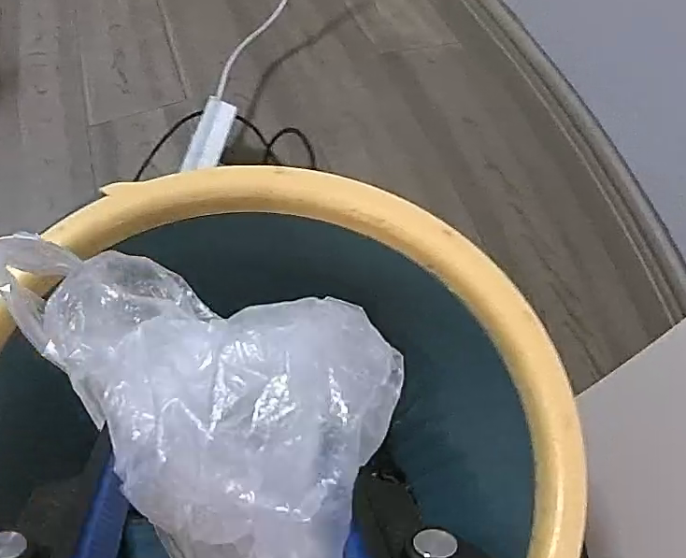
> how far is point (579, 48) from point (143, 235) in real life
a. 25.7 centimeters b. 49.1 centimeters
b.
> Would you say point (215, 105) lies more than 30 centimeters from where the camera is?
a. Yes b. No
a.
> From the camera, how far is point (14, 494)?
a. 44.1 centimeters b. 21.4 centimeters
b.
